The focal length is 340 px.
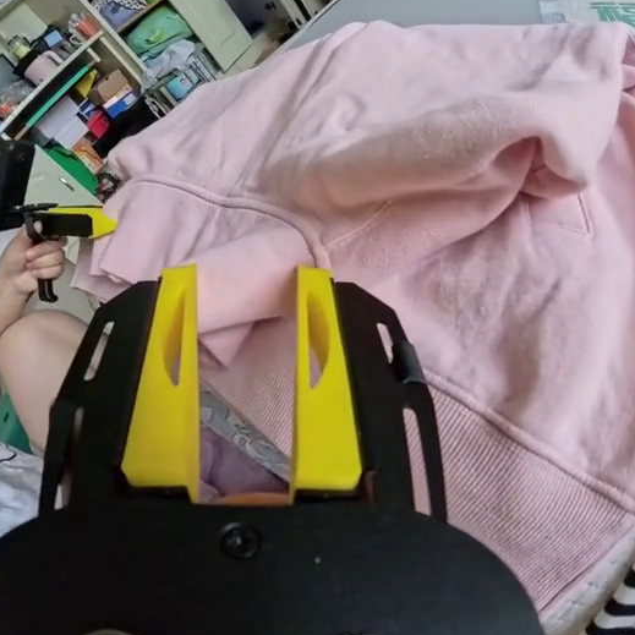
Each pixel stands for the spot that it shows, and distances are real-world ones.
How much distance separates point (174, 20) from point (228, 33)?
0.46m

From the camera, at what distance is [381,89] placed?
22.4 cm

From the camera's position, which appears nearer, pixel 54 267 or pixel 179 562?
pixel 179 562

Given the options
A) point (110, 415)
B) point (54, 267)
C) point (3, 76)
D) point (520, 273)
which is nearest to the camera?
point (110, 415)

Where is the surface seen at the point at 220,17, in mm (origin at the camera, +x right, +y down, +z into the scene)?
(-615, -2227, 1854)

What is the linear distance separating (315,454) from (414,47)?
313 mm

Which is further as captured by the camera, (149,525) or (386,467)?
(386,467)

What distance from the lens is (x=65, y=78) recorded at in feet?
4.66

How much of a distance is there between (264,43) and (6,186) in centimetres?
290.4

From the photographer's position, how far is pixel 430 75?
0.706 ft

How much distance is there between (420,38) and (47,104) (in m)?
2.26

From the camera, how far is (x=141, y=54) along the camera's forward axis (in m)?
1.69

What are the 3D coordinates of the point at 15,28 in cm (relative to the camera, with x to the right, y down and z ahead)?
(-203.9, -202.2, 117.7)

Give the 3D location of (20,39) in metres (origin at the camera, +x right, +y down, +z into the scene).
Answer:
(-1.913, -1.849, 1.184)

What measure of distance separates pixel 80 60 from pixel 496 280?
255.9cm

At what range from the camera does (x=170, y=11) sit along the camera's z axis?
5.232ft

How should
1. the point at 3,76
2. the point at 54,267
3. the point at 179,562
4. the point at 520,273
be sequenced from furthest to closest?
the point at 3,76, the point at 54,267, the point at 520,273, the point at 179,562

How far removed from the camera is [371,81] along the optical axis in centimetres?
23.2

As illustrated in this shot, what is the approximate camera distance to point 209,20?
1.79 m

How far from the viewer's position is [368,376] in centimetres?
8.4

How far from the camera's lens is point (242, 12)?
2169mm

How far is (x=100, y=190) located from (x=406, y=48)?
2748mm

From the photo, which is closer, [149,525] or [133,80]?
[149,525]
